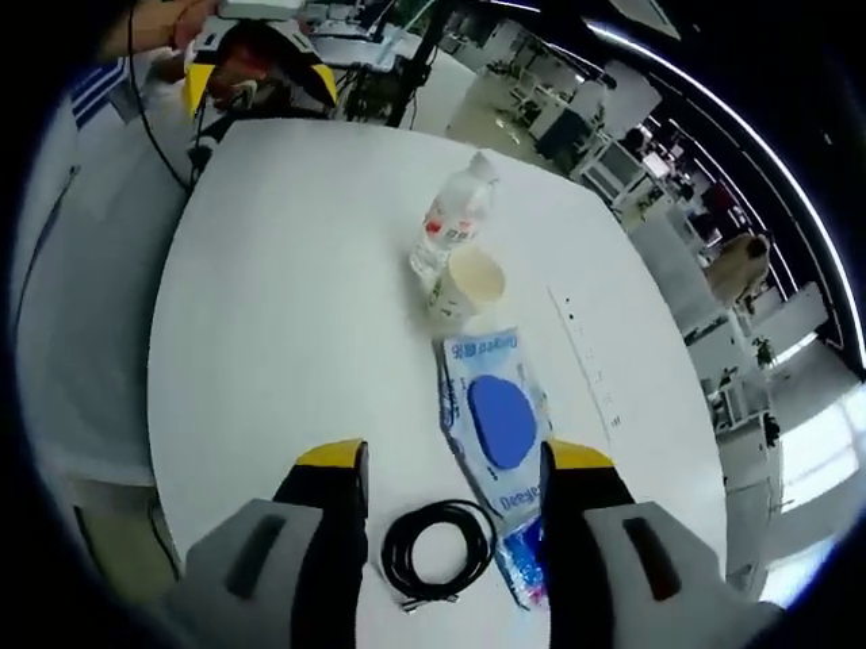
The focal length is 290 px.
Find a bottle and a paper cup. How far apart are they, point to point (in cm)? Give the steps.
Bottle: pixel (462, 206), depth ≈ 27.0 cm
Paper cup: pixel (470, 284), depth ≈ 28.1 cm
Offset across the image ≈ 7.9 cm
Depth offset = 28.1 − 27.0 = 1.1 cm
Straight-line distance = √(offset across the image² + depth offset²) = √(7.9² + 1.1²) = 8.0 cm
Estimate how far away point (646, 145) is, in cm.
190.4
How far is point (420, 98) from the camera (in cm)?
151.7
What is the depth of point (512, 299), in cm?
41.4
